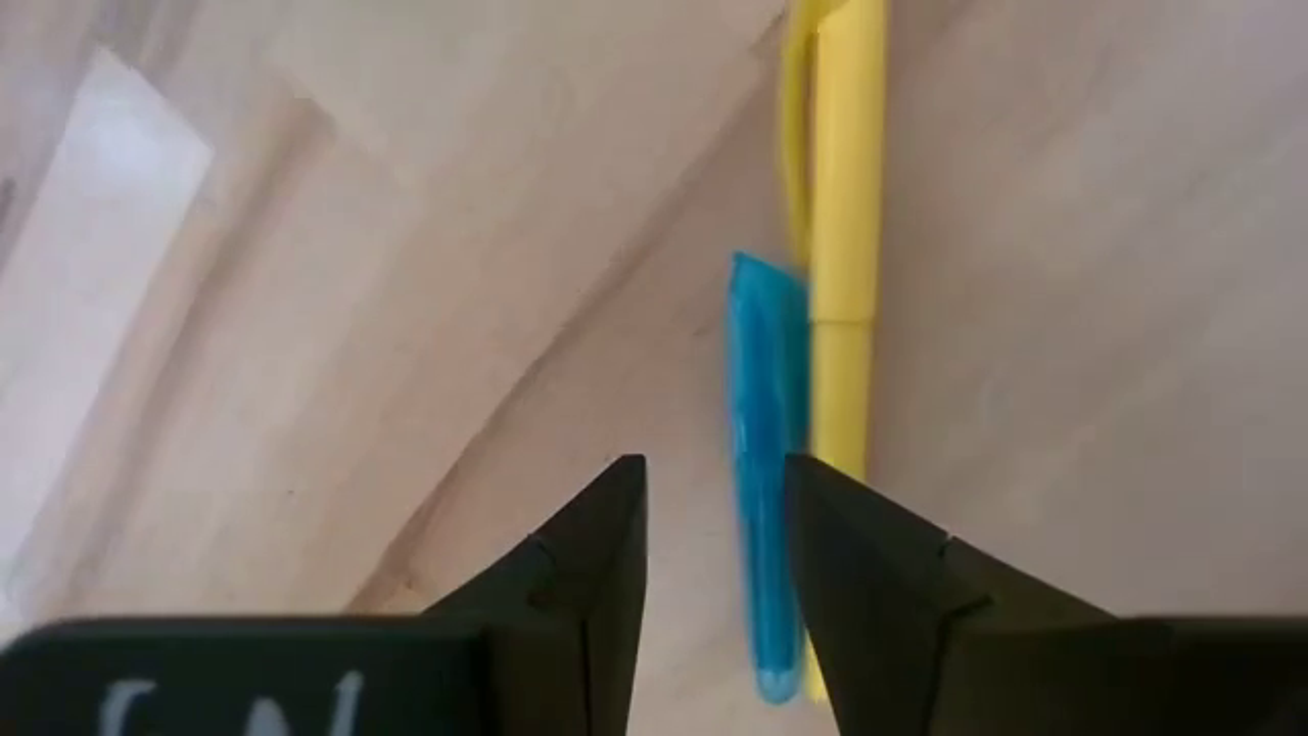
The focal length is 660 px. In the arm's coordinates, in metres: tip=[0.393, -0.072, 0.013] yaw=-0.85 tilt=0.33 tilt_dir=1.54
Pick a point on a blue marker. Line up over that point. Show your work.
Blue marker: pixel (761, 471)
Going straight down, the gripper lands at: (737, 458)
Offset right in the image: about 0.004 m
Offset up in the image: about -0.003 m
Image right, in the arm's axes = (cos(yaw), sin(yaw)) = (cos(-0.85), sin(-0.85)) = (0.660, -0.751)
Image up, in the arm's axes = (-sin(yaw), cos(yaw)) = (0.751, 0.660)
Move = offset right * image right + offset up * image up = 0.004 * (0.660, -0.751) + (-0.003) * (0.751, 0.660) = (0.000, -0.005) m
New position = tip + move = (0.393, -0.072) + (0.000, -0.005) = (0.393, -0.077) m
Distance to move = sqrt(0.000^2 + (-0.005)^2) = 0.005 m
Lined up before moving (within 0.02 m)? 0.005 < 0.02, so yes
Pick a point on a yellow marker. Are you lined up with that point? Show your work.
Yellow marker: pixel (843, 266)
Going straight down, the gripper lands at: (737, 458)
Offset right in the image: about 0.019 m
Offset up in the image: about 0.037 m
Image right, in the arm's axes = (cos(yaw), sin(yaw)) = (cos(-0.85), sin(-0.85)) = (0.660, -0.751)
Image up, in the arm's axes = (-sin(yaw), cos(yaw)) = (0.751, 0.660)
Move = offset right * image right + offset up * image up = 0.019 * (0.660, -0.751) + 0.037 * (0.751, 0.660) = (0.040, 0.010) m
New position = tip + move = (0.393, -0.072) + (0.040, 0.010) = (0.433, -0.062) m
Distance to move = sqrt(0.040^2 + 0.010^2) = 0.041 m
Lined up (within 0.02 m)? 0.041 >= 0.02, so no
